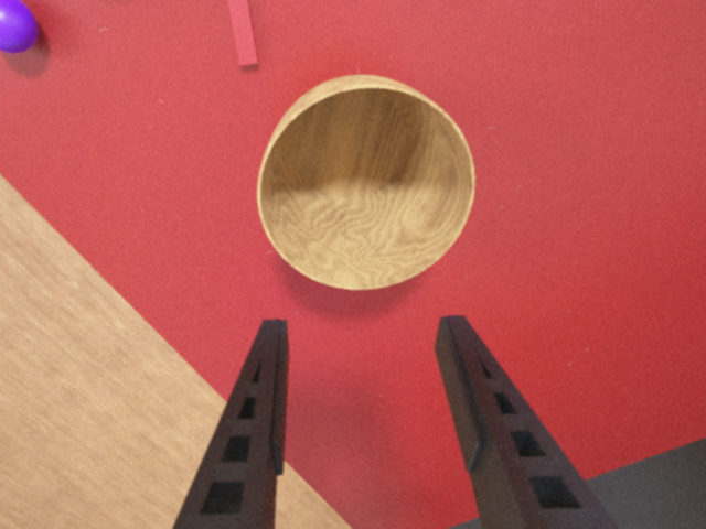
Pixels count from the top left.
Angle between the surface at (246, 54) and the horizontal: 0 degrees
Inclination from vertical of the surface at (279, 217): 4 degrees
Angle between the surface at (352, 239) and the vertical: 9 degrees
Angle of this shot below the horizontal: 60 degrees
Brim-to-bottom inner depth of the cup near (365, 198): 3 inches
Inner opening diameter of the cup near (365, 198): 3 inches
